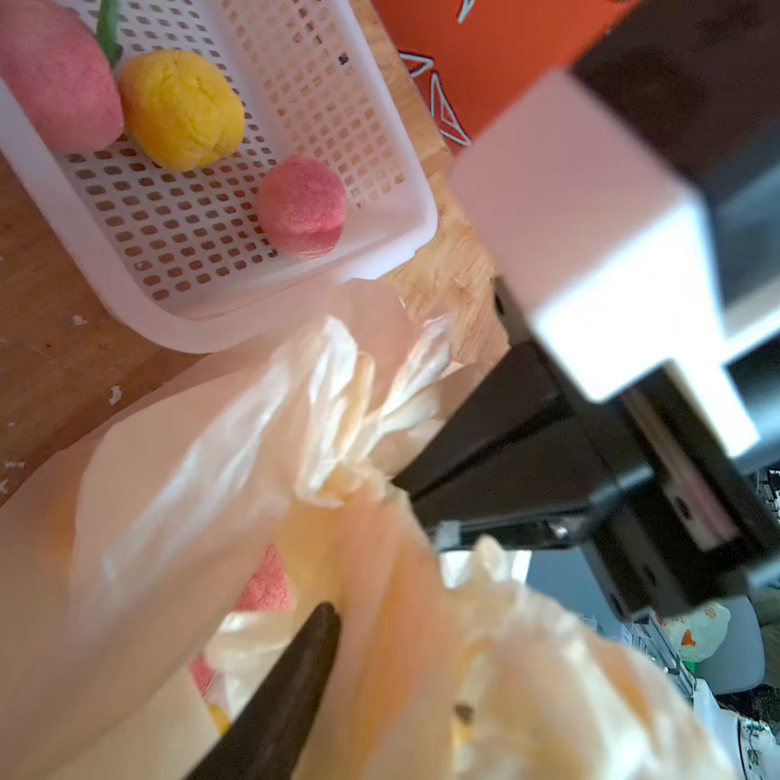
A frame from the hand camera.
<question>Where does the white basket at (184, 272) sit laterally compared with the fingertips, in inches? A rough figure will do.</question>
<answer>For the white basket at (184, 272): 7 in left.</answer>
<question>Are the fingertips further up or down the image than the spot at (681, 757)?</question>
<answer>In the image, the fingertips appear further up.</answer>
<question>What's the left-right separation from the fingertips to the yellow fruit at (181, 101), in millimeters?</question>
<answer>Looks like 157 mm left.</answer>
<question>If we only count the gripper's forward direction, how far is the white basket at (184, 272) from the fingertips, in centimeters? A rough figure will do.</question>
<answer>I'd say 24 cm.</answer>
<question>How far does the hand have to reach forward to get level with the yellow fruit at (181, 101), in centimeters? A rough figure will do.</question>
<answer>24 cm or so.</answer>
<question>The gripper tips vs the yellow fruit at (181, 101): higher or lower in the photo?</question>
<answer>The gripper tips are lower in the photo.</answer>
